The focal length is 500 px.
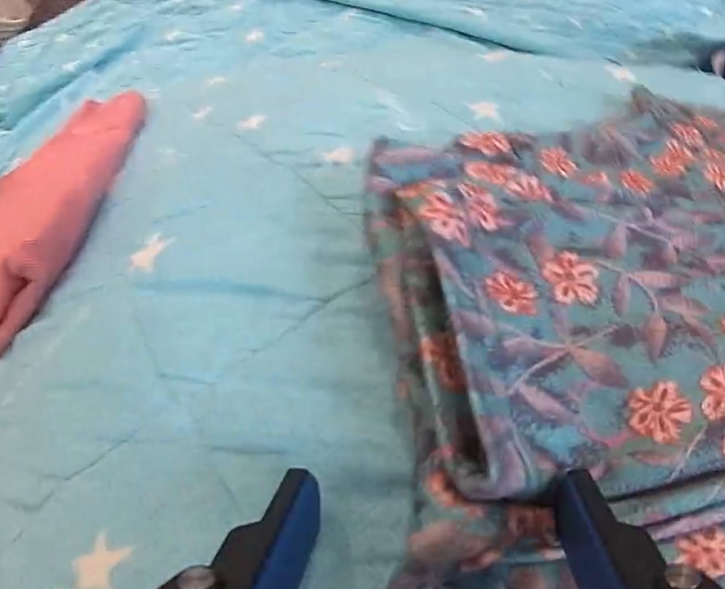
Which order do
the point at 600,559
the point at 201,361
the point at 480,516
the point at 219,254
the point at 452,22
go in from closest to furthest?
the point at 600,559 < the point at 480,516 < the point at 201,361 < the point at 219,254 < the point at 452,22

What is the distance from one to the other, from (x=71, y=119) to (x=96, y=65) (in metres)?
0.30

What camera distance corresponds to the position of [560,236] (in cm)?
15.8

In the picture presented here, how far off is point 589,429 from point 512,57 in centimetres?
31.5

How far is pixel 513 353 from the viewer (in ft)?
0.40

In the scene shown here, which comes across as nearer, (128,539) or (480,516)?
(480,516)

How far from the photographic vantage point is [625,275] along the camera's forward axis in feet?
0.48

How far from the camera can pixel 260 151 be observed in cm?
25.7

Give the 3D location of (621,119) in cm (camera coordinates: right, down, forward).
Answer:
(13.5, -9.9, 23.4)

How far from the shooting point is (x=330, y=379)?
14.4 cm

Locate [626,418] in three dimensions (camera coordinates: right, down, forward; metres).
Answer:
(0.065, 0.030, 0.109)

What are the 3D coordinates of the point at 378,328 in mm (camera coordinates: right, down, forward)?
(5, 11, 156)

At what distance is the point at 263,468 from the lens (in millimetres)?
127

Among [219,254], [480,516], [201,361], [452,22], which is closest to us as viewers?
[480,516]

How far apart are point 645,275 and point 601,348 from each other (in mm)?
40

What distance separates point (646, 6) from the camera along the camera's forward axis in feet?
1.71

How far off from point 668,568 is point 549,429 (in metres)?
0.05

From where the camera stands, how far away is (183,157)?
0.942 feet

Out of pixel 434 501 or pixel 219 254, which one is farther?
pixel 219 254

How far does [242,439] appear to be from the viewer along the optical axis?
0.14 meters

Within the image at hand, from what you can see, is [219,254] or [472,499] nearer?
[472,499]

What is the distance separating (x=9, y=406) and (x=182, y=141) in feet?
0.66

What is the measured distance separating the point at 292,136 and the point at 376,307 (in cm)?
14.0
